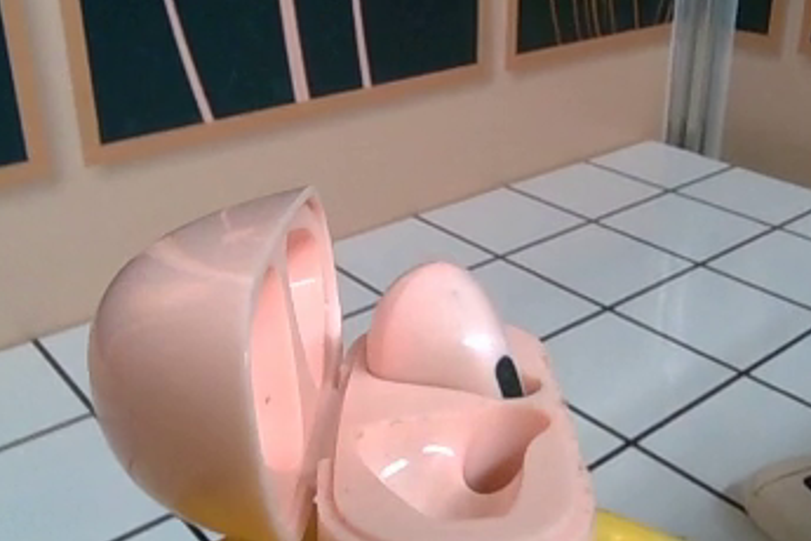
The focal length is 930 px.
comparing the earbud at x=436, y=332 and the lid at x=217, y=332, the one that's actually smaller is the earbud.
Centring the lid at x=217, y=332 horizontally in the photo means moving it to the right.
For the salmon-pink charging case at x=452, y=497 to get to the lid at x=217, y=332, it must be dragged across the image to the left.
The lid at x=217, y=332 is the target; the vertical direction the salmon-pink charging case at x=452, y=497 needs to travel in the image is up.
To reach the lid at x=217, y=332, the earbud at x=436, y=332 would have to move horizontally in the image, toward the left.
